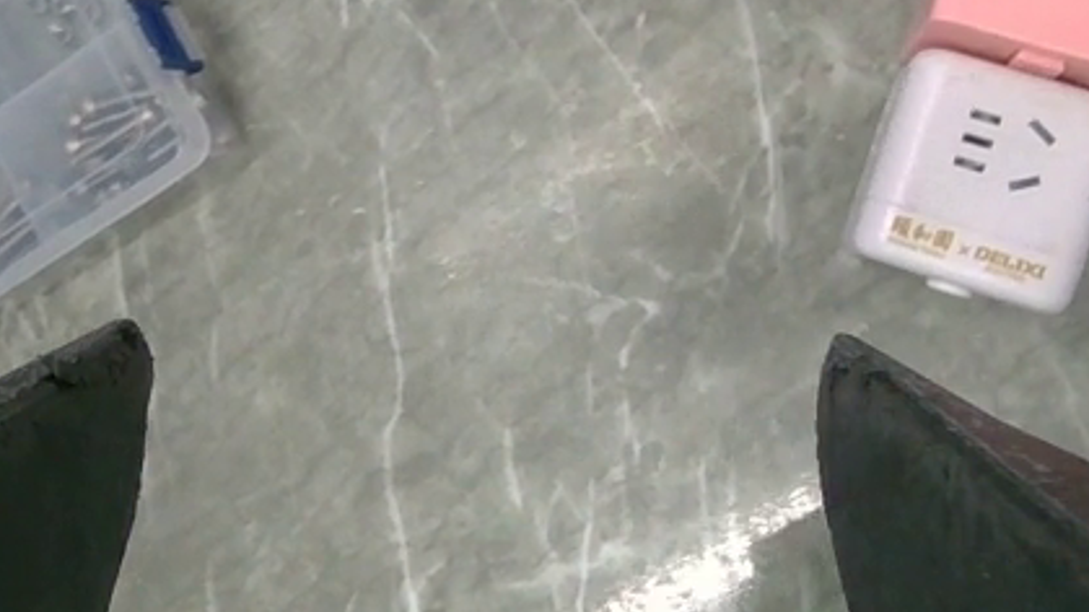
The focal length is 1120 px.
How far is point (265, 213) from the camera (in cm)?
39.6
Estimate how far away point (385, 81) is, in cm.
38.2
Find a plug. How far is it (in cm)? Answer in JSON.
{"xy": [1002, 141], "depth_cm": 28.5}
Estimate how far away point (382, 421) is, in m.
0.392
